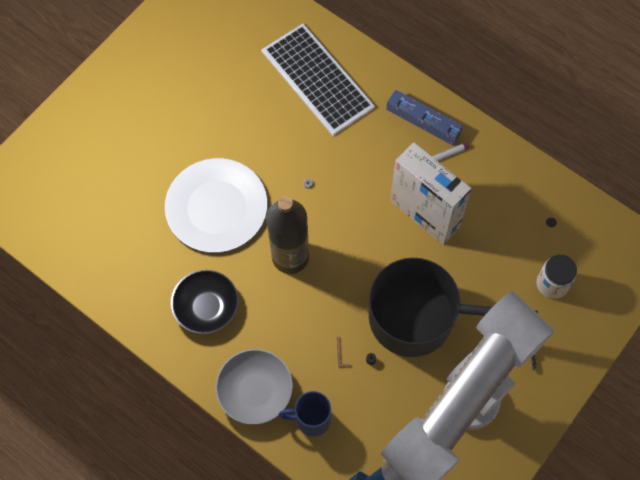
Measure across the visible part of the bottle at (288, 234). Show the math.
Real size ≈ 8.2 cm
Edges: (269, 237), (307, 232)
Apparent size = √((307 - 269)² + (237 - 232)²) = 38 px
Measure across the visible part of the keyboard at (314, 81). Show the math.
Real size ≈ 12.6 cm
Edges: (299, 95), (336, 63)
Apparent size = √((336 - 299)² + (95 - 63)²) = 49 px
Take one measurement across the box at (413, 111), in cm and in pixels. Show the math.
Real size ≈ 19.4 cm
Edges: (389, 98), (458, 136)
Apparent size = √((458 - 389)² + (136 - 98)²) = 79 px
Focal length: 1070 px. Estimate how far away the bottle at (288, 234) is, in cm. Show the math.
Depth = focal length × real size / apparent size = 1070 × 8.2 / 38 = 230.9 cm
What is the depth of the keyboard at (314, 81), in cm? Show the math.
Depth = focal length × real size / apparent size = 1070 × 12.6 / 49 = 275.1 cm
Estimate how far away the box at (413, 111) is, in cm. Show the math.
Depth = focal length × real size / apparent size = 1070 × 19.4 / 79 = 262.8 cm
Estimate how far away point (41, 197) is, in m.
2.556
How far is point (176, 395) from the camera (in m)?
3.240
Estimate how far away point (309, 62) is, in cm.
266.9
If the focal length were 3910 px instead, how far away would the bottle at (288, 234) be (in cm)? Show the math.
Depth = focal length × real size / apparent size = 3910 × 8.2 / 38 = 843.7 cm
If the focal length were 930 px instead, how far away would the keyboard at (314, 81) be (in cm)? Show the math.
Depth = focal length × real size / apparent size = 930 × 12.6 / 49 = 239.1 cm
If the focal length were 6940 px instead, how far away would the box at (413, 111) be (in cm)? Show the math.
Depth = focal length × real size / apparent size = 6940 × 19.4 / 79 = 1704.3 cm
